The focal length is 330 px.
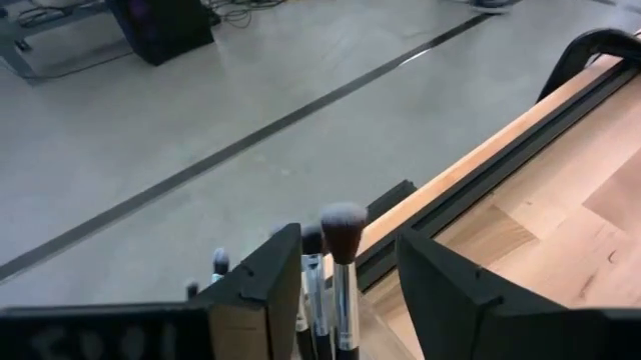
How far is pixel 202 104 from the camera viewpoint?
1.777m

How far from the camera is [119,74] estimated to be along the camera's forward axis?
2052mm

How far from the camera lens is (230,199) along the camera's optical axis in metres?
1.361

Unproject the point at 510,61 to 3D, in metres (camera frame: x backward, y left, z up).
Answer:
(-1.794, -1.043, 0.679)

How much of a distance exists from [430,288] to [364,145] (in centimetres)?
143.8

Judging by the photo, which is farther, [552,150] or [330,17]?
[330,17]

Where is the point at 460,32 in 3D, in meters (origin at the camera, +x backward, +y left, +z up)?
(-2.025, -0.861, 0.948)

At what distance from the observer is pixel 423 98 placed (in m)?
1.660

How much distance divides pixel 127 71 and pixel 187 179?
113.5 centimetres

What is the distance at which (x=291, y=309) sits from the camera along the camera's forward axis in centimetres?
8.7

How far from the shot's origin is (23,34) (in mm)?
1991

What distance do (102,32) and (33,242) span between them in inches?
72.91

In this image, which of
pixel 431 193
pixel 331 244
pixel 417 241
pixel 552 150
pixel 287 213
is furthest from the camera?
pixel 287 213

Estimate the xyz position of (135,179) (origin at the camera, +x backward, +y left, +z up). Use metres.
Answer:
(-1.470, 0.856, 0.016)

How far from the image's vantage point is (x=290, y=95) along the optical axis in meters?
1.768

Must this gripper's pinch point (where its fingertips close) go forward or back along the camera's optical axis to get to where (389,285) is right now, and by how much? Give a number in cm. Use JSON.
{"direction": "forward", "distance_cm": 12.7}

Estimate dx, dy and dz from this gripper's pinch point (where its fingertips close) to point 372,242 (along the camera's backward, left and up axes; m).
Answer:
(-0.137, -0.027, -0.026)

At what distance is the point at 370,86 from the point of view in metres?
1.763

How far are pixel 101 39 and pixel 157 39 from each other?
2.412 ft

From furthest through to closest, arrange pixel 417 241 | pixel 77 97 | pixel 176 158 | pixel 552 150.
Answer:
1. pixel 77 97
2. pixel 176 158
3. pixel 552 150
4. pixel 417 241

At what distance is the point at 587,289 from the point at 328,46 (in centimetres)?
206.0

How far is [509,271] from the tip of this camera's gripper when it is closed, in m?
0.184

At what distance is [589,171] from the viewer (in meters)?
0.284

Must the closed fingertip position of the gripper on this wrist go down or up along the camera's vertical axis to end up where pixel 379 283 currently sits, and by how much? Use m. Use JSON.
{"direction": "down", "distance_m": 0.055}

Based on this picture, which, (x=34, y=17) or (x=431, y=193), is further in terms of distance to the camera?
(x=34, y=17)

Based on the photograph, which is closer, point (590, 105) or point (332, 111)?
point (590, 105)

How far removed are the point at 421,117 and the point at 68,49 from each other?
98.97 inches
